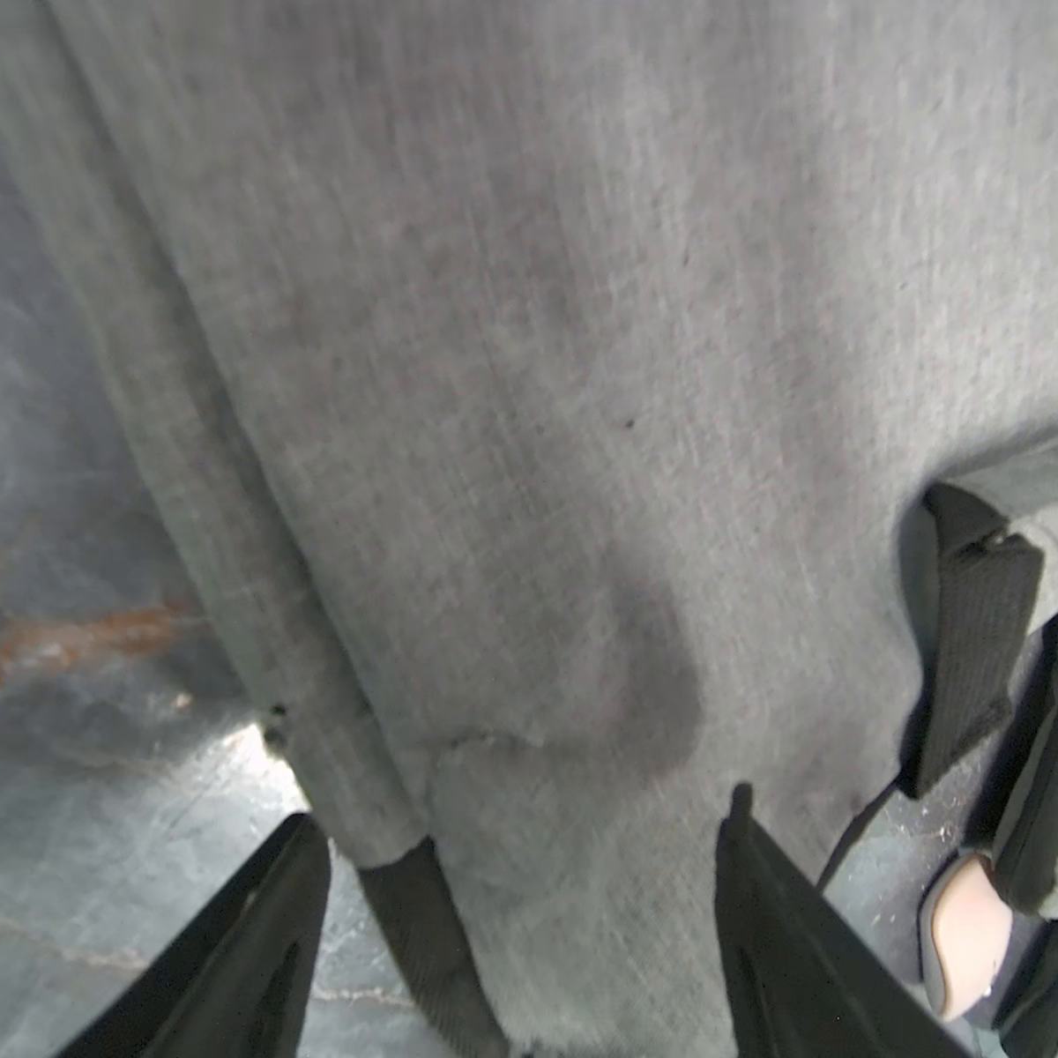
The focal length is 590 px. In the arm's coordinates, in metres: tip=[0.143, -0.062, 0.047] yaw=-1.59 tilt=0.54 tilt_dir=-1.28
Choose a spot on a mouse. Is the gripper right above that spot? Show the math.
Mouse: at (967, 934)
Spot straight below the gripper: (423, 719)
Error right in the image ≈ 0.279 m
Error up in the image ≈ -0.208 m
Image right, in the arm's axes = (cos(yaw), sin(yaw)) = (cos(-1.59), sin(-1.59)) = (-0.019, -1.000)
Image up, in the arm's axes = (-sin(yaw), cos(yaw)) = (1.000, -0.019)
Move = error right × image right + error up × image up = 0.279 × (-0.019, -1.000) + (-0.208) × (1.000, -0.019) = (-0.213, -0.275) m
New position = tip + move = (0.143, -0.062) + (-0.213, -0.275) = (-0.070, -0.337) m
Length of the move = √((-0.213)² + (-0.275)²) = 0.348 m
Lined up (within 0.02 m)? 0.348 ≥ 0.02, so no
